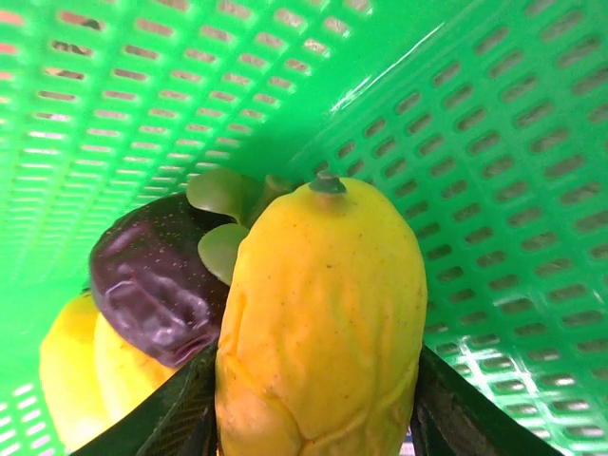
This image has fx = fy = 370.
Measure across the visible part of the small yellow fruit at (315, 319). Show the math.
Real size ≈ 4.4 cm
Endpoints: (225, 309), (422, 331)
Size in pixels = √((422 − 225)² + (331 − 309)²) = 198 px
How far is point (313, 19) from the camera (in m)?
0.085
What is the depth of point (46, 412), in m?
0.202
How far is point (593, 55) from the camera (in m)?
0.075
